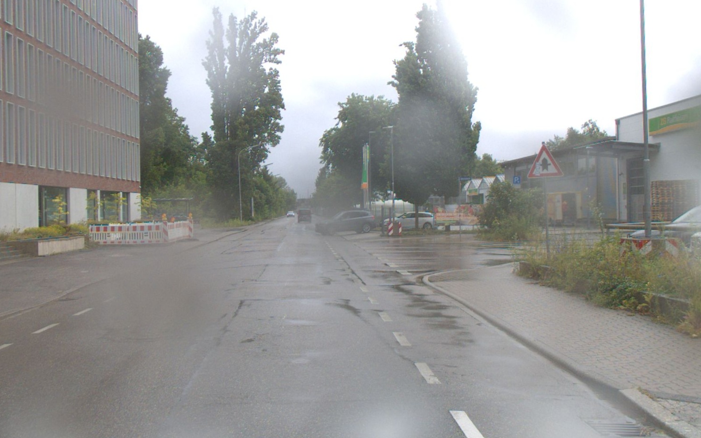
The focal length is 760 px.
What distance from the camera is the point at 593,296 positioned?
40.1 feet

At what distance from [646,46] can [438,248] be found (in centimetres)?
2512

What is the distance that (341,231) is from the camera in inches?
2137

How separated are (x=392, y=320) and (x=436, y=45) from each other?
37912 millimetres

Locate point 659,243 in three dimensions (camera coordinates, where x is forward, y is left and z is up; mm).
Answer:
(14826, -5914, -447)

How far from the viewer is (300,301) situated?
13783mm

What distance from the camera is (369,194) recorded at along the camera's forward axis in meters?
65.6

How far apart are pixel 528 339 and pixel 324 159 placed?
65794mm

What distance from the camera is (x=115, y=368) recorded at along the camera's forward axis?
314 inches

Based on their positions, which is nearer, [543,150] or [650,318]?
[650,318]

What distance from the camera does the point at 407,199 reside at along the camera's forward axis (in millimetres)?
60211

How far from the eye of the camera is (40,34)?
42.2m

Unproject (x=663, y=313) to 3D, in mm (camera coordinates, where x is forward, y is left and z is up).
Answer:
(10333, -4156, -1199)

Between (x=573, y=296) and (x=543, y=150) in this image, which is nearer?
(x=573, y=296)

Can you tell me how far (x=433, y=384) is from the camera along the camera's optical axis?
7.22 metres

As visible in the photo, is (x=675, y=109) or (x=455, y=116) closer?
(x=455, y=116)

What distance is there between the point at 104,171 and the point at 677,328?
48.7 meters

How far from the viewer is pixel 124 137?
5854 cm

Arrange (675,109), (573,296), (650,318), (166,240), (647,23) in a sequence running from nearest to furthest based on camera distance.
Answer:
(650,318)
(573,296)
(647,23)
(166,240)
(675,109)

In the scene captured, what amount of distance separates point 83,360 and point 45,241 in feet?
97.3

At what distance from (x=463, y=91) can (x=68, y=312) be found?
36.9 m

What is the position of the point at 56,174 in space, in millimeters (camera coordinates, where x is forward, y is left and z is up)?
(44082, 17285, 2484)

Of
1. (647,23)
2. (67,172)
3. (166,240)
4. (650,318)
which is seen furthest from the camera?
(67,172)
